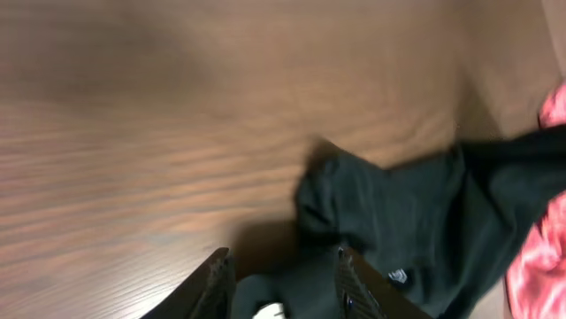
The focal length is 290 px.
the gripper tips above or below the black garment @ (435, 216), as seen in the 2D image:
below
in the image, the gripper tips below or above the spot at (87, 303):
above
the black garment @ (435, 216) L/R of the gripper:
right
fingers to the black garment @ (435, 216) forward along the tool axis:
0.24 m
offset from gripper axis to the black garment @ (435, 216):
0.20 m to the right, then 0.16 m down
